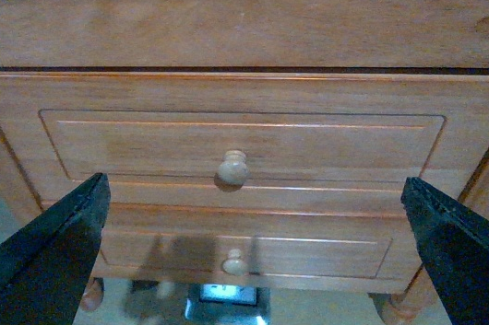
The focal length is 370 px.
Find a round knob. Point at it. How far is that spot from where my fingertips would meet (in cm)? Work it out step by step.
Where the fingertips would meet: pixel (254, 189), depth ≈ 10.2 cm
Round knob: pixel (233, 171), depth ≈ 27.2 cm
Forward = object depth - fingertip depth = 27.2 - 10.2 = 17.0 cm
Right of the fingertips ≈ 0.0 cm
Down from the fingertips ≈ 2.3 cm
Distance = √(forward² + right² + down²) = √(17.0² + 0.0² + 2.3²) = 17.2 cm
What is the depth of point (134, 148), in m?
0.289
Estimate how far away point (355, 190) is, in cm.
30.1
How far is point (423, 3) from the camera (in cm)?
19.9
